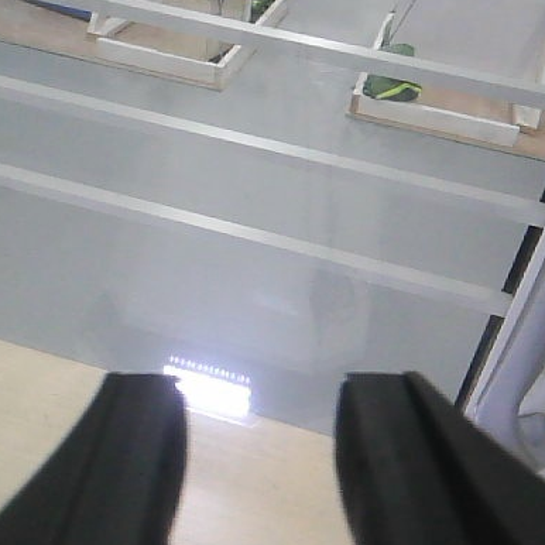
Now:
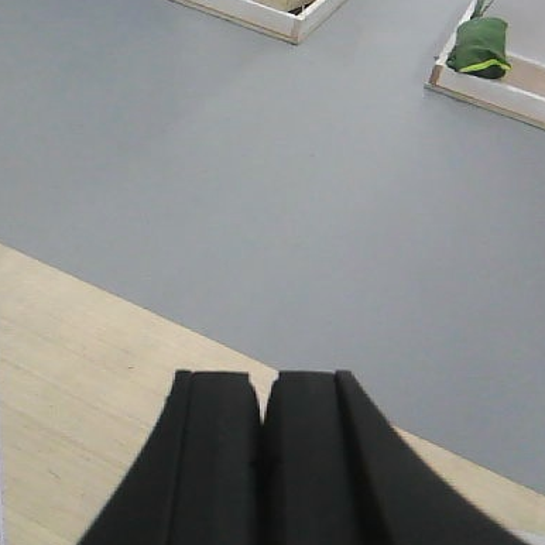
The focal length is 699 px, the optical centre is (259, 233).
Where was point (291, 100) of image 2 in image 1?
[221, 145]
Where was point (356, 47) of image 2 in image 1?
[277, 86]
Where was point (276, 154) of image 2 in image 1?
[212, 199]
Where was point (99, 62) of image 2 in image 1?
[29, 132]
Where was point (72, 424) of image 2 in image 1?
hidden
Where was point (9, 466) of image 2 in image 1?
out of view
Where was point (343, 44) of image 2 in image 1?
[264, 85]
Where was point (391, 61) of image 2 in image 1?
[312, 95]
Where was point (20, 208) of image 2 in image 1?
out of view
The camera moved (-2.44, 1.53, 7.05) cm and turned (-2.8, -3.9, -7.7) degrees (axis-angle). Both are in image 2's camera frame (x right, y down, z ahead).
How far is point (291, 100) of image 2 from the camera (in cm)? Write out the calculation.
Match in image 1: (221, 145)
Lens distortion: small
Corrected for the turn = (221, 145) rotated by (2.8, 3.9, 7.7) degrees = (283, 109)
Shift in y = 109 - 100 = 9 px, too small to triangulate
Depth by eye ≈ 227.3 cm
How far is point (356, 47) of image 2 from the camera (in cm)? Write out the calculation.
Match in image 1: (277, 86)
Lens distortion: small
Corrected for the turn = (277, 86) rotated by (2.8, 3.9, 7.7) degrees = (347, 56)
Shift in x = 347 - 356 = -9 px, too small to triangulate
Depth by eye ≈ 272.3 cm
